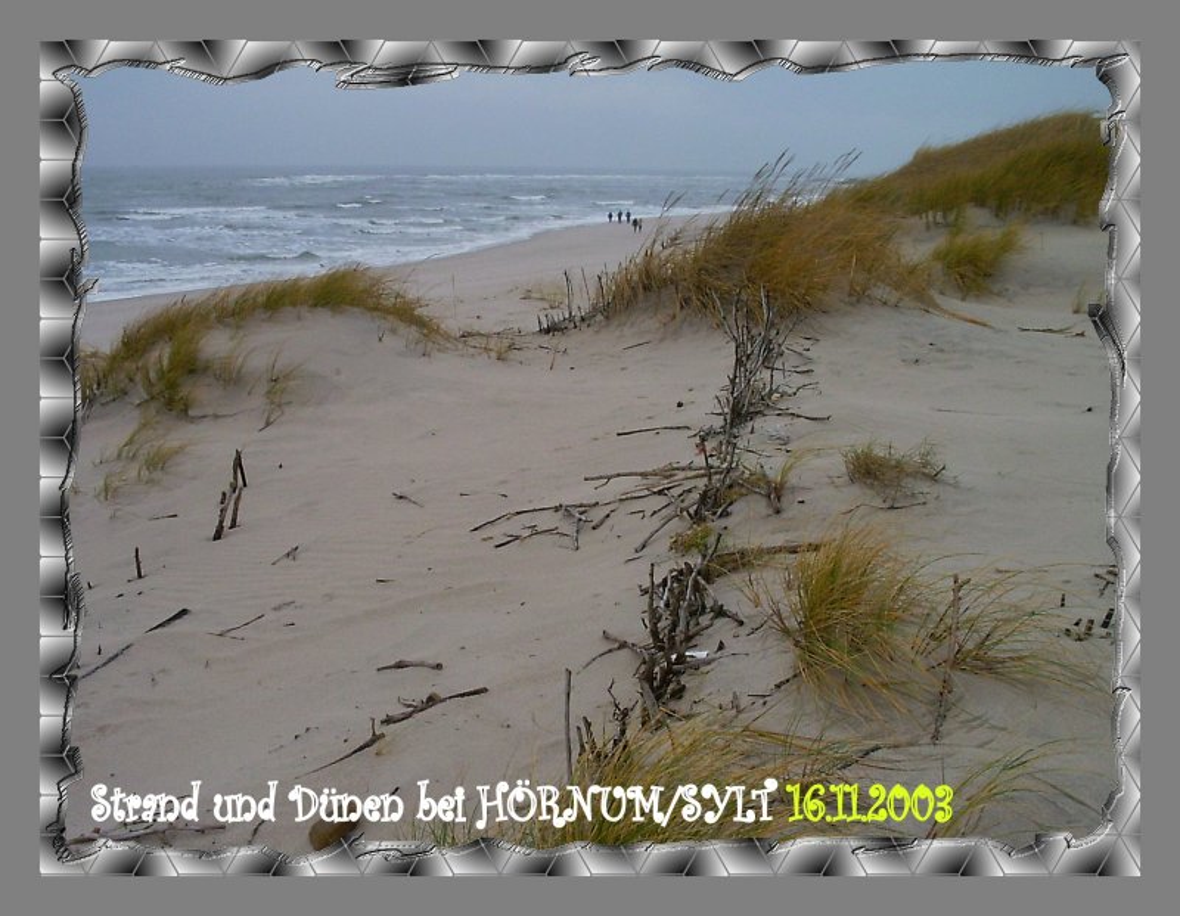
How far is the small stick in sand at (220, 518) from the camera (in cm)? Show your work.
Edge pixels: (226, 488), (216, 540)
Real span: about 20.3 cm
Apparent span = sqrt((226 - 216)^2 + (540 - 488)^2) = 53 px
Focal length: about 930 px
Depth = focal length * real span / apparent span = 930 * 20.3 / 53 = 356.2 cm
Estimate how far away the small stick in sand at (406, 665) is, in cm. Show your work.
Edge pixels: (377, 666), (444, 665)
Real span: about 18.8 cm
Apparent span = sqrt((444 - 377)^2 + (666 - 665)^2) = 67 px
Depth = focal length * real span / apparent span = 930 * 18.8 / 67 = 261.0 cm
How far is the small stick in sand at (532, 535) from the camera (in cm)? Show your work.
Edge pixels: (493, 545), (571, 533)
Real span: about 28.4 cm
Apparent span = sqrt((571 - 493)^2 + (545 - 533)^2) = 79 px
Depth = focal length * real span / apparent span = 930 * 28.4 / 79 = 334.3 cm
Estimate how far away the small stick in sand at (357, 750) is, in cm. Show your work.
Edge pixels: (305, 775), (375, 718)
Real span: about 22.6 cm
Apparent span = sqrt((375 - 305)^2 + (775 - 718)^2) = 90 px
Depth = focal length * real span / apparent span = 930 * 22.6 / 90 = 233.5 cm
